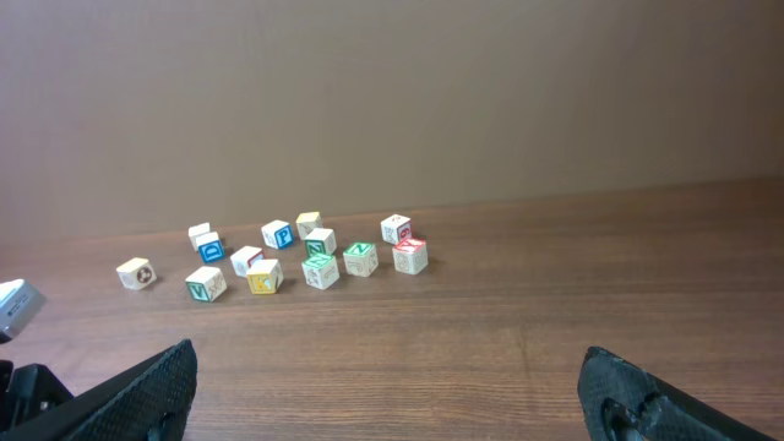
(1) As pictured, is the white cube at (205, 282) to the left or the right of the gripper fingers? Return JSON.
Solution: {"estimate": "left"}
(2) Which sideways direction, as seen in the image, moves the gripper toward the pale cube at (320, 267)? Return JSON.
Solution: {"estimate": "left"}
